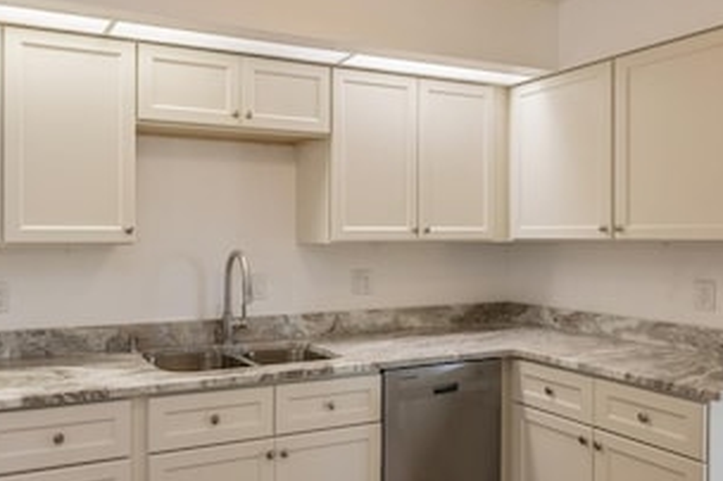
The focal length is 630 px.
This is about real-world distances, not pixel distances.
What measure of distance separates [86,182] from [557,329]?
2.52m

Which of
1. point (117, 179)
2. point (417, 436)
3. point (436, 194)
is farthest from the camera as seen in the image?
point (436, 194)

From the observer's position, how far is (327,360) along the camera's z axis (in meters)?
2.46

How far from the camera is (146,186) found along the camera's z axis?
2613 millimetres

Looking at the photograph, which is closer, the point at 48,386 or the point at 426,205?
the point at 48,386

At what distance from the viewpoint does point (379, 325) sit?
331 centimetres

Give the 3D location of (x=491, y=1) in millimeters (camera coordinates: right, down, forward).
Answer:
(542, -1075, 3035)

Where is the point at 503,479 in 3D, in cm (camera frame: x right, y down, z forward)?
(59, 106, 296)

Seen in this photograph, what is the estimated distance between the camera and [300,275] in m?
3.08

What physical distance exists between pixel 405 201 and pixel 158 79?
1.27 meters

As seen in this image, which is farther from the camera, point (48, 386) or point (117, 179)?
point (117, 179)

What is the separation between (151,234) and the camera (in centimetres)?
263

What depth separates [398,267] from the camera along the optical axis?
343 cm

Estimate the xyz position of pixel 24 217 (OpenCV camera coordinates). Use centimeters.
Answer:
(-120, -8, 205)

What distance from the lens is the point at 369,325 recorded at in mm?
3279

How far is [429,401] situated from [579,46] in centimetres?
177

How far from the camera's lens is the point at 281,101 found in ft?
8.67

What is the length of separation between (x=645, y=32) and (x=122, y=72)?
2148 millimetres

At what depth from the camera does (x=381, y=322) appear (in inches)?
131

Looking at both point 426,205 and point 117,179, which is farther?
point 426,205

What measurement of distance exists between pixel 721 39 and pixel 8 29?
259cm

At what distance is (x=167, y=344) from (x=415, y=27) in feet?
5.61

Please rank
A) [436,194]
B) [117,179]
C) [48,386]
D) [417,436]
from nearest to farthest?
[48,386] → [117,179] → [417,436] → [436,194]
